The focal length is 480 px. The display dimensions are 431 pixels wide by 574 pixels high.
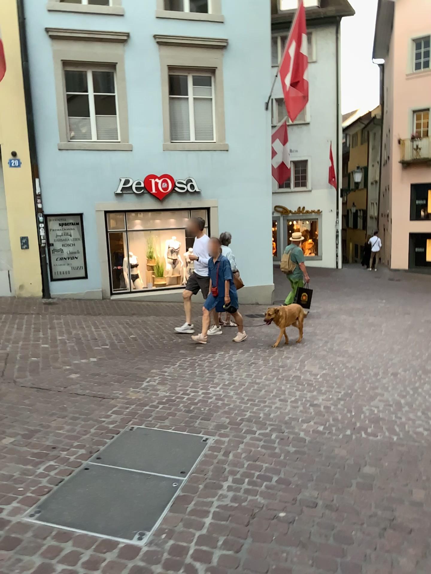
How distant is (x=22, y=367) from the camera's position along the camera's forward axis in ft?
15.3

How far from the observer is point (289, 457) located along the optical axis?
10.2 feet

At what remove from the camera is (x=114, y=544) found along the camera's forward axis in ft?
7.00

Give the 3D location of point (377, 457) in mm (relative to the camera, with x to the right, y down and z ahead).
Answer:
(1093, 1190, 3211)

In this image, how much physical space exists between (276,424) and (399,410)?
1258 mm

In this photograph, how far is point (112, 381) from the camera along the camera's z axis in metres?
4.45

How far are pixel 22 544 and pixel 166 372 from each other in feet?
9.20

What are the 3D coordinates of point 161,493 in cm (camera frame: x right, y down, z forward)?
(-29, 115, 259)

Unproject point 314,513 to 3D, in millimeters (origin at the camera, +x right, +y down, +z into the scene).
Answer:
(518, 1210, 2480)

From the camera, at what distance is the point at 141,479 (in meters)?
2.71

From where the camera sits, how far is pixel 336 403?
14.0ft

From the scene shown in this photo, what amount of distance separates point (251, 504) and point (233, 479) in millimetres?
269

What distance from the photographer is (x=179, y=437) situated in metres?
3.33

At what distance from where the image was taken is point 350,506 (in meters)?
2.57

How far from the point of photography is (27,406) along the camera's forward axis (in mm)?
3699
